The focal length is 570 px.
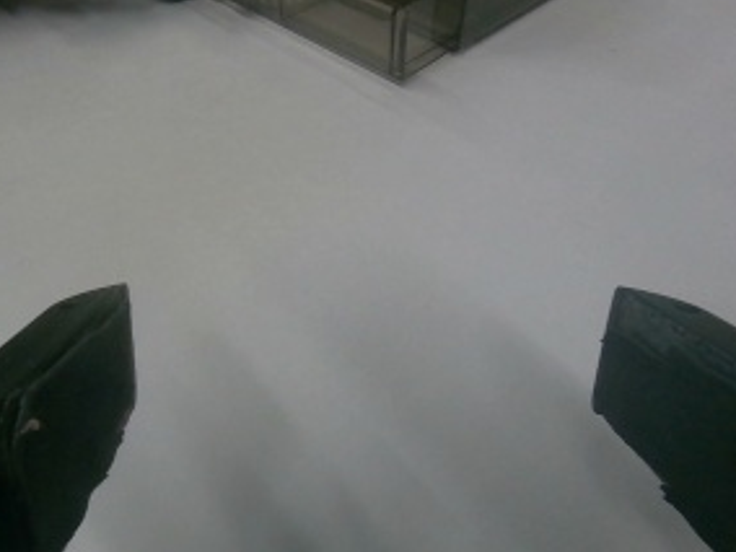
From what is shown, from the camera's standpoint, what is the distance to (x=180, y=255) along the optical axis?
7.29 inches

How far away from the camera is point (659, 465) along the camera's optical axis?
0.084 meters

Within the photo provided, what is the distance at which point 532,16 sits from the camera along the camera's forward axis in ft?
0.929

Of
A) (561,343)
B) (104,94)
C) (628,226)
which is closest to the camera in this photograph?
(561,343)

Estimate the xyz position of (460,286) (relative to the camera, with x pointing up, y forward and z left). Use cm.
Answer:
(-0.3, 17.9, -2.8)

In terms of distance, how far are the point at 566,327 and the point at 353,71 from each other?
15.0cm

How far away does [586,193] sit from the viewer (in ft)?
0.676

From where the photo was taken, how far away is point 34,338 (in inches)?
2.72

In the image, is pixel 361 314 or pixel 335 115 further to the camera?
pixel 335 115

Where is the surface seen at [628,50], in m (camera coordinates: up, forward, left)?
(0.100, 0.264, -0.115)

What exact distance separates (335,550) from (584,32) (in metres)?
0.252

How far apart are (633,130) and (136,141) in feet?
0.644

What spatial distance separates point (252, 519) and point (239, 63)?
20.5cm

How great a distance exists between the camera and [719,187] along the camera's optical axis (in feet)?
0.684

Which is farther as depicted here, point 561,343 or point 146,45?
point 146,45

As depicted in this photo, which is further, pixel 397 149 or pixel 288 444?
pixel 397 149

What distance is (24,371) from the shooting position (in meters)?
0.062

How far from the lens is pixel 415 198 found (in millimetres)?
204

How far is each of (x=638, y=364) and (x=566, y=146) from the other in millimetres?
154

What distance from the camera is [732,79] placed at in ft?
0.821

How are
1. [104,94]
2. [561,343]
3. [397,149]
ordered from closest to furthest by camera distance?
[561,343] < [397,149] < [104,94]

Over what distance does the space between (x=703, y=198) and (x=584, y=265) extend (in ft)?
0.183

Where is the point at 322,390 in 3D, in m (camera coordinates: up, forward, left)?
(-0.032, 0.156, 0.013)
